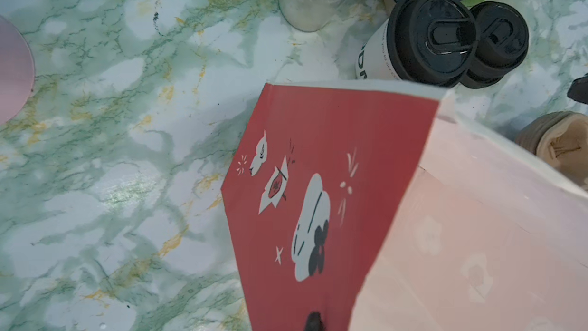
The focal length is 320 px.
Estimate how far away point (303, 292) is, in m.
0.106
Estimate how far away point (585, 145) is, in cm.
40.8
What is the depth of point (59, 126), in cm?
29.5
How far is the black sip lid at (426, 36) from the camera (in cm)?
28.8
